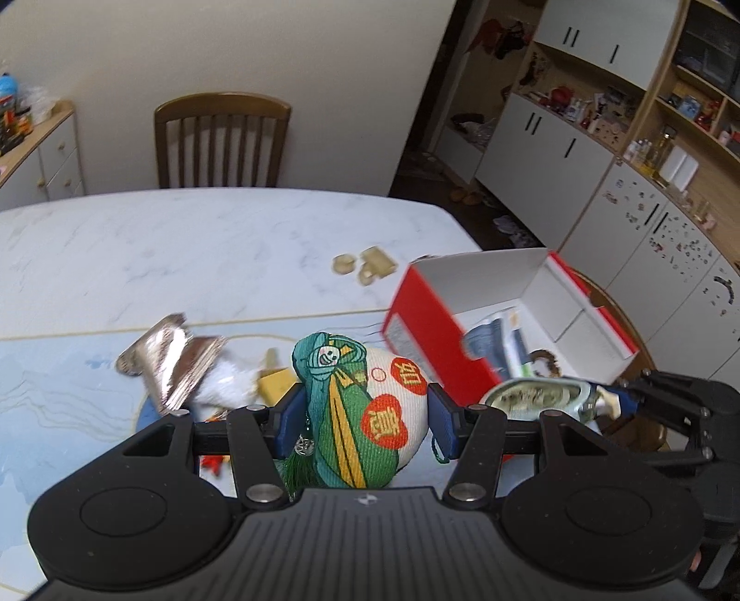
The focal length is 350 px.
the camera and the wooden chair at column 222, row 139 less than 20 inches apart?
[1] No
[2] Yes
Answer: 1
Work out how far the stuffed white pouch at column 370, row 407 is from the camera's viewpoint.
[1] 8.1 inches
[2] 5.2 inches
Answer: 2
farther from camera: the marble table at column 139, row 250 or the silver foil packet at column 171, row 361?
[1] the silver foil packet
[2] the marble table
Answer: 2
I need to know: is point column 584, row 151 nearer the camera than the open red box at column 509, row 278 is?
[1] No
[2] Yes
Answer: 1
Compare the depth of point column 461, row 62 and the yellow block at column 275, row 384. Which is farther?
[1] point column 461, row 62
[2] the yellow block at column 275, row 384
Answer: 1
